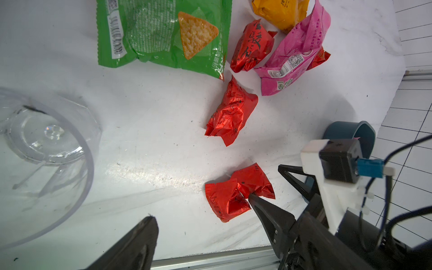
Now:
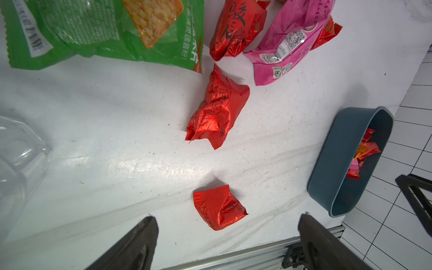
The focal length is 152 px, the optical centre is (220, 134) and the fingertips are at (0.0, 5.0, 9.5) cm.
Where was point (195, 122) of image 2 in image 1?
[215, 120]
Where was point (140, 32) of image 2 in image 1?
[184, 47]
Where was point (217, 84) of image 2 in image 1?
[234, 90]
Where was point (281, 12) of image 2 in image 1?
[284, 41]
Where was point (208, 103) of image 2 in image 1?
[226, 105]
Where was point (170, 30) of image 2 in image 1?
[206, 47]
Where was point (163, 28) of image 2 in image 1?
[201, 45]
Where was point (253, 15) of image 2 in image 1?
[266, 41]
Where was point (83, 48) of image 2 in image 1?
[144, 55]
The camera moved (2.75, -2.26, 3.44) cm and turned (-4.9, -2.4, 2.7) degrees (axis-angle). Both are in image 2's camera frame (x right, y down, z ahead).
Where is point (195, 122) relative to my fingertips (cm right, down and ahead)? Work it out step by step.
In image 1: (215, 120)
Lens distortion: small
Without the rotation = (215, 120) rotated by (4.9, 2.4, -2.7) degrees = (220, 107)
Parallax in x = 220 - 195 = 25 px
Pixels from centre = 220 - 220 = 0 px
Depth = (focal length * move right - pixels from centre * move ahead) / parallax = (152 * 2.75 - 0 * 3.44) / 25 = (418 - 0) / 25 = 418 / 25 = 16.7 cm
Right of the camera = (x - centre x) * depth / focal length = (195 - 220) * 16.7 / 152 = -2.7 cm
Down from the camera = (y - centre y) * depth / focal length = (122 - 134) * 16.7 / 152 = -1.3 cm
From the fingertips = (right, down, depth) - fingertips = (-2.7, -1.3, 16.7) - (0.0, 5.0, 9.5) = (-2.7, -6.3, 7.2) cm
Between the fingers? no
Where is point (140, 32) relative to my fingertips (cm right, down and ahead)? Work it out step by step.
In image 1: (184, 47)
Lens distortion: small
Without the rotation = (184, 47) rotated by (4.9, 2.4, -2.7) degrees = (184, 32)
Parallax in x = 184 - 140 = 44 px
Pixels from centre = 184 - 220 = -36 px
Depth = (focal length * move right - pixels from centre * move ahead) / parallax = (152 * 2.75 - (-36) * 3.44) / 44 = (418 - (-123.84)) / 44 = 541.84 / 44 = 12.3 cm
Right of the camera ~ -6.6 cm
Down from the camera ~ -7.8 cm
From the fingertips = (right, down, depth) - fingertips = (-6.6, -7.8, 12.3) - (0.0, 5.0, 9.5) = (-6.6, -12.8, 2.8) cm
Between the fingers? no
